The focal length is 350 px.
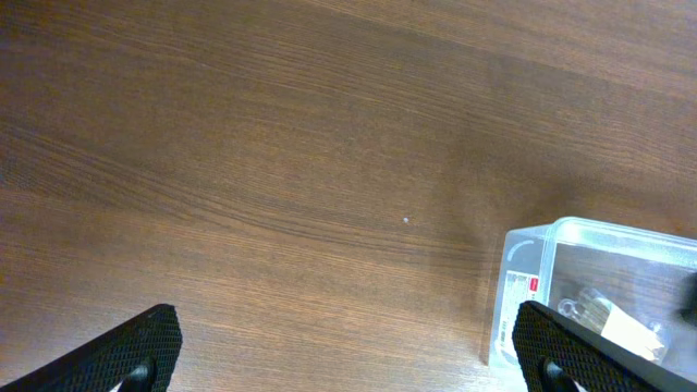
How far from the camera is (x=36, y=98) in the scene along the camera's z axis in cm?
37.6

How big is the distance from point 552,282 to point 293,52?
404mm

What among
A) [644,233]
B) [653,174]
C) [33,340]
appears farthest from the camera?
[653,174]

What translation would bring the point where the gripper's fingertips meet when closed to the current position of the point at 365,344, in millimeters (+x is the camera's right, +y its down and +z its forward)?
(17, 126, 287)

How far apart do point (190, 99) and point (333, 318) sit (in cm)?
28.9

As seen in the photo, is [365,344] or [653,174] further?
[653,174]

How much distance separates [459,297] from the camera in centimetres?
39.8

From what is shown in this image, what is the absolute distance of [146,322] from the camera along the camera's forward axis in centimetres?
8.1

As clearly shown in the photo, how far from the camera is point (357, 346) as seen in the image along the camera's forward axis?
381 mm

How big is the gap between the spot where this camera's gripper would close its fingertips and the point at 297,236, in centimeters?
29.8

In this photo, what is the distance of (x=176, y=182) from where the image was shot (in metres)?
0.381

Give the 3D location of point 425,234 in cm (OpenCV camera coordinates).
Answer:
(8.4, 4.3, 40.2)

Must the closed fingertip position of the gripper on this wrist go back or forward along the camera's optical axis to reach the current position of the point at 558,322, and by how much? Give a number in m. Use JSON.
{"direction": "back", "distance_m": 0.017}

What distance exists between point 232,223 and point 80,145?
0.601ft

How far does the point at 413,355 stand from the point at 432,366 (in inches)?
0.99

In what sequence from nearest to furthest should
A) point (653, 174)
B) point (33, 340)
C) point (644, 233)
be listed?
point (644, 233), point (33, 340), point (653, 174)

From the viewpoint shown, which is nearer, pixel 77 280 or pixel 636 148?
pixel 77 280

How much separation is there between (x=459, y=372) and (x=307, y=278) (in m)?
0.198

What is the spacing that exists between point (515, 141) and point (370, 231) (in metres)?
0.209

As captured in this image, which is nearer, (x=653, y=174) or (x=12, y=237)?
(x=12, y=237)

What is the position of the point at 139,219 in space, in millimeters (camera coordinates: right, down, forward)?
(-224, 24, 373)

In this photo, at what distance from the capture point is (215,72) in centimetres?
39.9

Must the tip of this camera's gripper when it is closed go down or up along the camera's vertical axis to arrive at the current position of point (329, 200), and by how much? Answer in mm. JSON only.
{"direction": "up", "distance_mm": 29}

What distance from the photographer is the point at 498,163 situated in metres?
0.421

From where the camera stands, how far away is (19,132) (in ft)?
1.215

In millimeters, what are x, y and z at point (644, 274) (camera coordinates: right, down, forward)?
(354, 94, 422)

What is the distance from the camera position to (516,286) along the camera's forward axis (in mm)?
369
